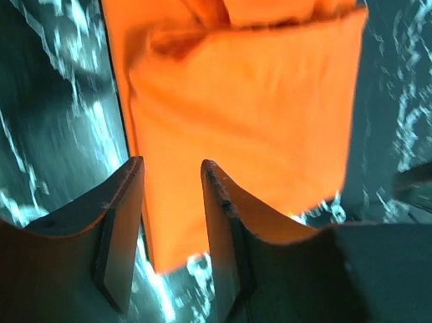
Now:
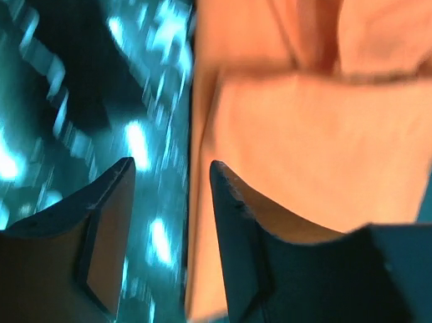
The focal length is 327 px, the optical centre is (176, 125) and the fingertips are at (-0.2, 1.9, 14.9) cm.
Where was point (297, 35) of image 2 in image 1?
out of view
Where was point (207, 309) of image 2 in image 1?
[170, 262]
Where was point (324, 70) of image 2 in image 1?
[224, 25]
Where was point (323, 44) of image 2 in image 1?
[220, 2]
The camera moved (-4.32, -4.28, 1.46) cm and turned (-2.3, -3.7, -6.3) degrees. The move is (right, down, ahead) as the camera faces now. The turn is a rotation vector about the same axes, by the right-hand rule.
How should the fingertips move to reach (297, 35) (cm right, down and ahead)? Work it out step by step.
Same point in image 1: out of view, so can't triangulate
Estimated depth: about 17.6 cm
Right of the camera = (x - centre x) * depth / focal length = (297 - 176) * 17.6 / 327 = 6.5 cm
Down from the camera = (y - centre y) * depth / focal length = (35 - 125) * 17.6 / 327 = -4.8 cm
From the fingertips = (right, down, depth) - fingertips = (6.5, -4.8, 17.6) - (-0.2, 1.9, 14.9) = (6.7, -6.7, 2.7) cm
If I closed now, would that point be between the fingertips? no
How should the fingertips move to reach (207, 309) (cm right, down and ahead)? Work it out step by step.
Same point in image 1: (170, 262)
Lens distortion: small
Corrected for the turn = (170, 262) rotated by (2.3, 3.7, 6.3) degrees = (177, 246)
Disparity in y = 246 - 309 = -63 px
Pixels from centre = 246 - 125 = 121 px
Depth = (focal length * move down - pixels from centre * move ahead) / disparity = (327 * (-4.28) - 121 * 1.46) / (-63) = (-1399.56 - 176.66) / (-63) = -1576.22 / (-63) = 25.0 cm
Right of the camera: about 2.4 cm
Down from the camera: about 14.2 cm
From the fingertips = (right, down, depth) - fingertips = (2.4, 14.2, 25.0) - (-0.2, 1.9, 14.9) = (2.6, 12.3, 10.1) cm
If I closed now, would that point be between the fingertips? no
